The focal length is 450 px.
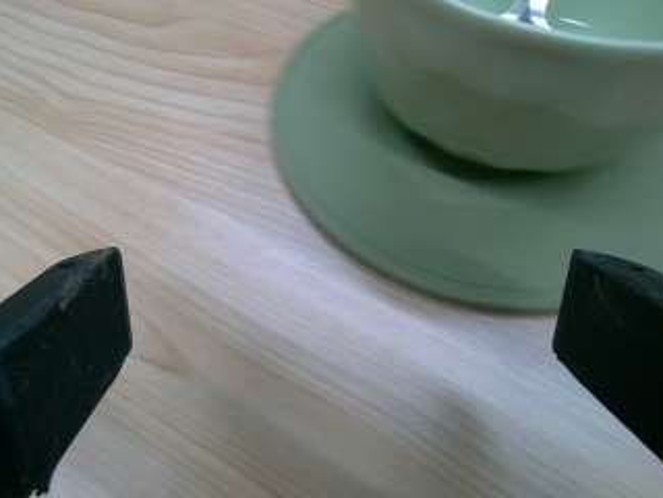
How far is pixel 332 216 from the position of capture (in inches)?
5.67

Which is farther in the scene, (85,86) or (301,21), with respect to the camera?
(301,21)

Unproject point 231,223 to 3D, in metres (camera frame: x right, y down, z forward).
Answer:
(-0.033, -0.009, 0.147)

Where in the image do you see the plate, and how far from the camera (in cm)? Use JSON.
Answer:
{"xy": [487, 237], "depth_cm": 14.1}

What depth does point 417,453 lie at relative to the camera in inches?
4.45

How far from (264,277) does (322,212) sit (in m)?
0.028

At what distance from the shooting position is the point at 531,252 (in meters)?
0.138

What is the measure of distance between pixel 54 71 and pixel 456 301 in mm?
187

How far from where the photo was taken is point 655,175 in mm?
155

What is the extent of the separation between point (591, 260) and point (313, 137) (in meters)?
0.102

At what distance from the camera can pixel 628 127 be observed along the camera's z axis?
0.345 feet

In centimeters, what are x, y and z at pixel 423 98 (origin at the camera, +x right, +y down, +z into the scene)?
(2.4, -4.0, 12.0)

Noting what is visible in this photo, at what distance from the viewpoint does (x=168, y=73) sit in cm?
18.4

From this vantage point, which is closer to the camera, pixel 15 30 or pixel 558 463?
pixel 558 463

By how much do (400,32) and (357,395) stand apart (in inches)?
3.58

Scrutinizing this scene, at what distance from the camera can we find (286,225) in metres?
0.147

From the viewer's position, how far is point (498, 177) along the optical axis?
5.98 inches

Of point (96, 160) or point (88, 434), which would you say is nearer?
point (88, 434)
